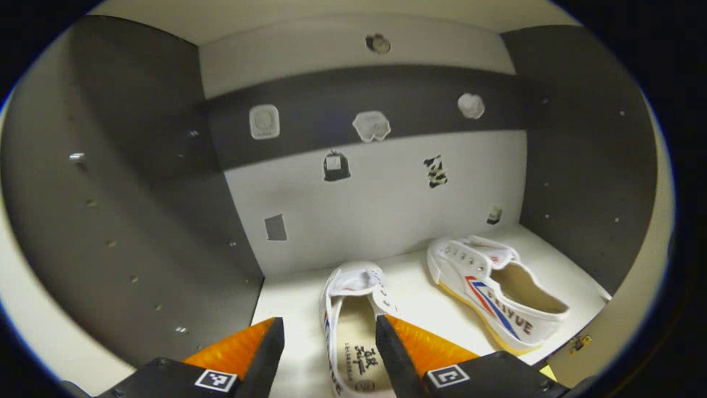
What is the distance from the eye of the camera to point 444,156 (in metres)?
0.308

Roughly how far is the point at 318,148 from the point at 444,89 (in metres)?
0.199

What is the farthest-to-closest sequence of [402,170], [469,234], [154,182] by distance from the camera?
1. [469,234]
2. [402,170]
3. [154,182]

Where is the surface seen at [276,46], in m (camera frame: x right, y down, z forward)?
(-0.087, -0.217, 0.218)

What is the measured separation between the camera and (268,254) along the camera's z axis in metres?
0.318

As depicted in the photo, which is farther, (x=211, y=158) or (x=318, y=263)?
(x=318, y=263)

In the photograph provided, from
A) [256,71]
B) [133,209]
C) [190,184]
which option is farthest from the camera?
[256,71]

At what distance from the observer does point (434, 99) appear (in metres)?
0.276

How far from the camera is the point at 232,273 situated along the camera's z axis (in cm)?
23.1

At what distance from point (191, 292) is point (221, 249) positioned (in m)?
0.081

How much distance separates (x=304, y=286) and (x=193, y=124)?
0.286m

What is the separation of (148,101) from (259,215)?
217 mm

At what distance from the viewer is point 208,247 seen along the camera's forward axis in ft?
0.639

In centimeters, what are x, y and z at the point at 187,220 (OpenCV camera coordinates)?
(-14.7, 2.0, 16.8)

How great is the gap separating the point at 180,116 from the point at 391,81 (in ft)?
0.815

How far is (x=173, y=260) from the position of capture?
5.31 inches

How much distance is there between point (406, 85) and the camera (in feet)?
0.866

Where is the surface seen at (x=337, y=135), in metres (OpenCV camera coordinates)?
(-0.018, -0.088, 0.275)

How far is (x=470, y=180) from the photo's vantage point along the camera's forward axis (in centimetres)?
33.0

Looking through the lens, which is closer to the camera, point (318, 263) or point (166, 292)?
point (166, 292)

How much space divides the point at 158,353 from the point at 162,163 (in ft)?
0.552

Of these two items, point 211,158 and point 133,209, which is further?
point 211,158

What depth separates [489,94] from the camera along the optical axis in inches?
11.08
